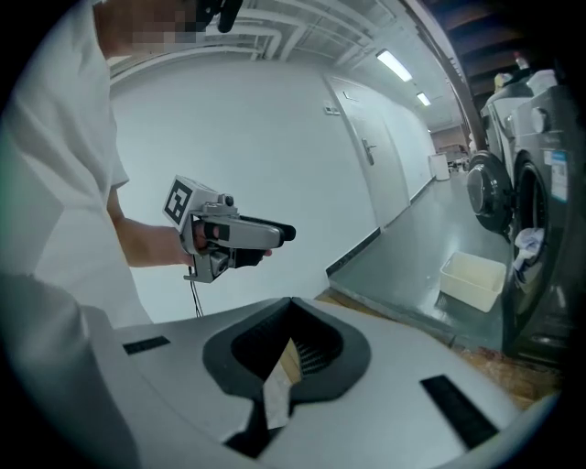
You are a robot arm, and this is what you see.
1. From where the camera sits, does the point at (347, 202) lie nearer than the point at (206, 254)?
nope
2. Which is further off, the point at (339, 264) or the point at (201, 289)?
the point at (339, 264)
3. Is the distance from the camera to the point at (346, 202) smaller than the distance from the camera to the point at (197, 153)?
nope
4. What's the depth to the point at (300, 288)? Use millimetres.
1079 mm
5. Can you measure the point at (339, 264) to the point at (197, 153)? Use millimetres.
1411 mm
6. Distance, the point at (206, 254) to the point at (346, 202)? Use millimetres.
1284 mm
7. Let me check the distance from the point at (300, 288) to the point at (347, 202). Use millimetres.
886 mm
